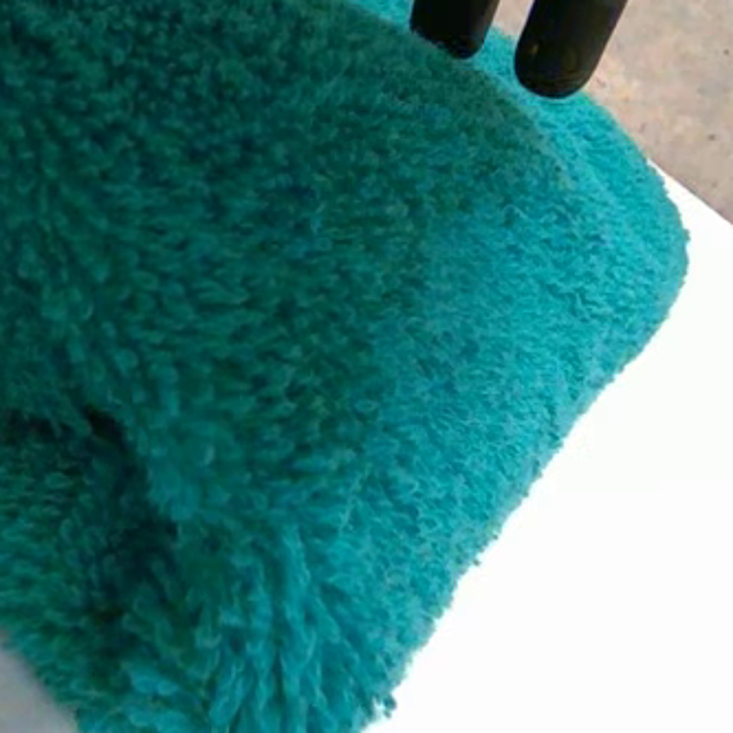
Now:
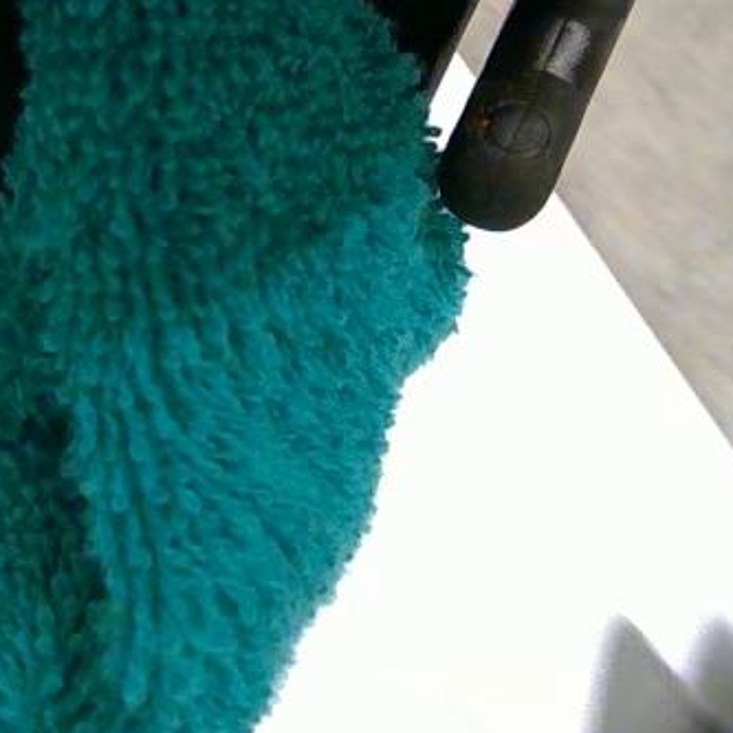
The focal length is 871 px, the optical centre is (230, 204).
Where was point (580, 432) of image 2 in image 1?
out of view
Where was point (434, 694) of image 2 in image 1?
out of view
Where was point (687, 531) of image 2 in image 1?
out of view
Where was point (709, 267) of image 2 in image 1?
out of view
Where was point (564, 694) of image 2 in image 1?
out of view
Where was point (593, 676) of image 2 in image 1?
out of view
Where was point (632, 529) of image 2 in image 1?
out of view
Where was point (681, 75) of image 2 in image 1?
out of view
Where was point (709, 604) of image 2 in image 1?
out of view
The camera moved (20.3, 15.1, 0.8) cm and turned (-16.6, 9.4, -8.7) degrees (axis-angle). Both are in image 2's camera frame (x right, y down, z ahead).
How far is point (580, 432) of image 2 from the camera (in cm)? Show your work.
Match in image 1: out of view, so can't triangulate
Estimated depth ≈ 34.9 cm
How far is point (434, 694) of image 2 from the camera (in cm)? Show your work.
Match in image 1: out of view, so can't triangulate
Estimated depth ≈ 19.8 cm
